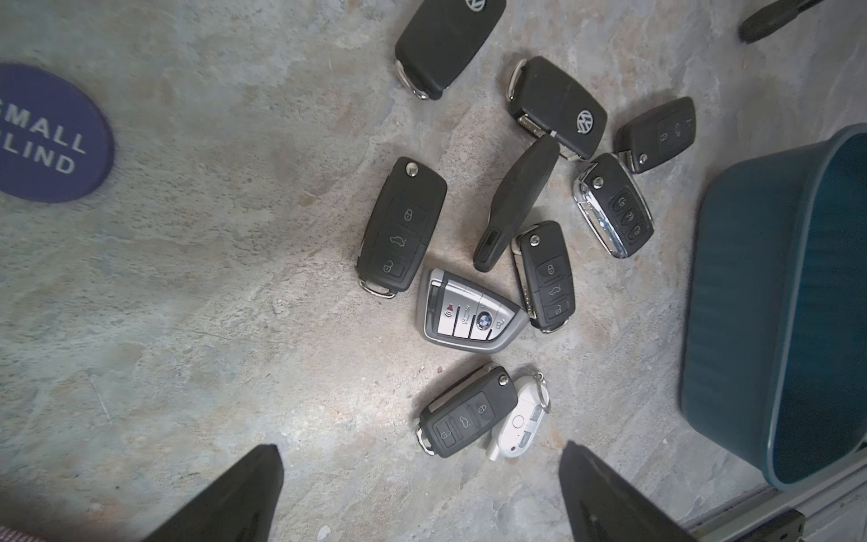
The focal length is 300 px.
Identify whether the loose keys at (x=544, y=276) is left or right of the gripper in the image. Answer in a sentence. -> In the photo, the loose keys at (x=544, y=276) are found to the right of the gripper.
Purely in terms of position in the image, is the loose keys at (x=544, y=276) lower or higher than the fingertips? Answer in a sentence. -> In the image, the loose keys at (x=544, y=276) appears higher than the fingertips.
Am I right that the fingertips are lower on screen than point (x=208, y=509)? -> No.
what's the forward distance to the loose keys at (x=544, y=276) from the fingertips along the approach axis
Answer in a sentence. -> To be level with the loose keys at (x=544, y=276), the gripper must still advance 107 mm.
